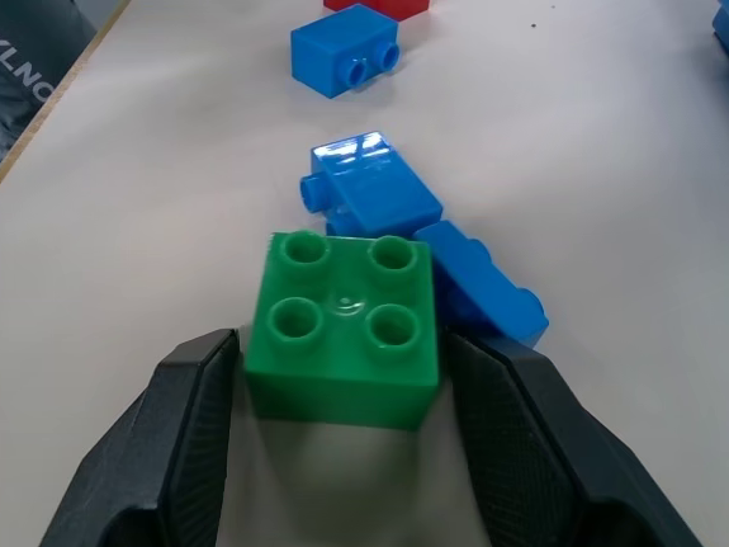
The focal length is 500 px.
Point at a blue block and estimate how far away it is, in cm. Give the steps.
Position in the image: (346, 47)
Edge pixels: (291, 73), (396, 28)
Size in pixels = sqrt((396 - 291)^2 + (73 - 28)^2) = 114 px
Real size: about 3.7 cm
Distance from the camera = focal length * real size / size in pixels = 500 * 3.7 / 114 = 16.2 cm
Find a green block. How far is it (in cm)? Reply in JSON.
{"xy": [344, 352], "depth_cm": 8.3}
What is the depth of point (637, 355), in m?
0.101
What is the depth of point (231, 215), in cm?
13.0
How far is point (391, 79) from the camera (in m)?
0.169
